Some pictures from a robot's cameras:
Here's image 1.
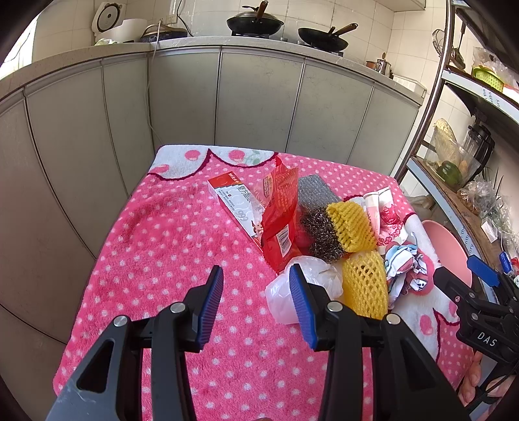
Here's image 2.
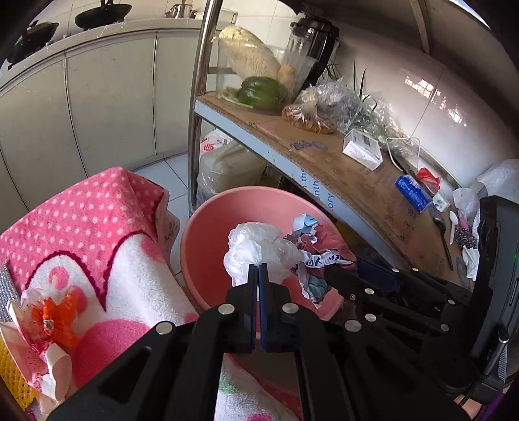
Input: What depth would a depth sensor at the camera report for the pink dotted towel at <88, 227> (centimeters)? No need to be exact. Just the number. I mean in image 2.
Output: 16
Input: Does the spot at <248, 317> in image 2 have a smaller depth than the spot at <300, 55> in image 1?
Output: yes
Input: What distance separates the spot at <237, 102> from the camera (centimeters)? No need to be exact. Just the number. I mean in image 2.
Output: 37
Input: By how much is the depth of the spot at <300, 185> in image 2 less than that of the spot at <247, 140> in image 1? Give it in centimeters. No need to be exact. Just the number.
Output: 69
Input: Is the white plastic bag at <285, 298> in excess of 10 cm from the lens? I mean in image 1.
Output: yes
